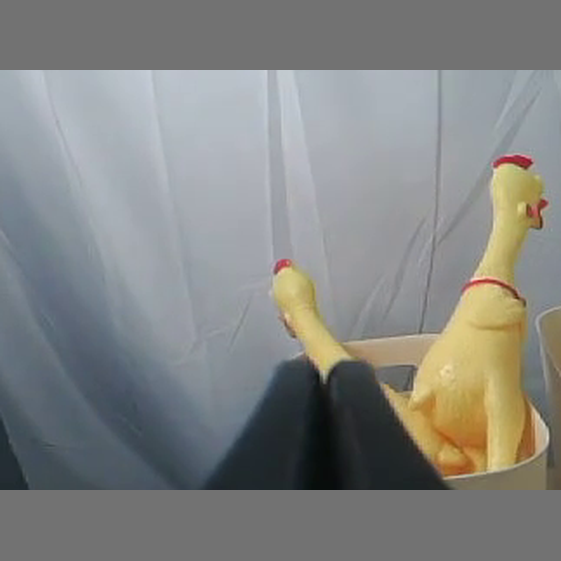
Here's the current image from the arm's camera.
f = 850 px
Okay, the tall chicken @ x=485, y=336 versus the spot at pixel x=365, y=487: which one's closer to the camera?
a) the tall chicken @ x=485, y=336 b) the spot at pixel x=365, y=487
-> b)
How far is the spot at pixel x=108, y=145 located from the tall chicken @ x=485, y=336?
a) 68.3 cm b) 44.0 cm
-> b)
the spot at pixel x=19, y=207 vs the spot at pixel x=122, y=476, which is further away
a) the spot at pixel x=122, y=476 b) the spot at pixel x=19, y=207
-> a)
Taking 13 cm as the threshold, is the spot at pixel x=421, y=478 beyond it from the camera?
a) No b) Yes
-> a)
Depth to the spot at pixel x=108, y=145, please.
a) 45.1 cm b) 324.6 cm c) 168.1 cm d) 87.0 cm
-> d)
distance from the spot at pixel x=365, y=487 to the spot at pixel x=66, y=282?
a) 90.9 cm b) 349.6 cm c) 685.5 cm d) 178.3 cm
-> a)
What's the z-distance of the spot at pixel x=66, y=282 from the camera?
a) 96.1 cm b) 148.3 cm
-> a)
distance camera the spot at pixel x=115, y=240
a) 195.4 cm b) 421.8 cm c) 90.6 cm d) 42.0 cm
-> c)
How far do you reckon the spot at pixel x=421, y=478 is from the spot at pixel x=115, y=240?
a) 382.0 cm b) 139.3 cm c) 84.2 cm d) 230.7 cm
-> c)
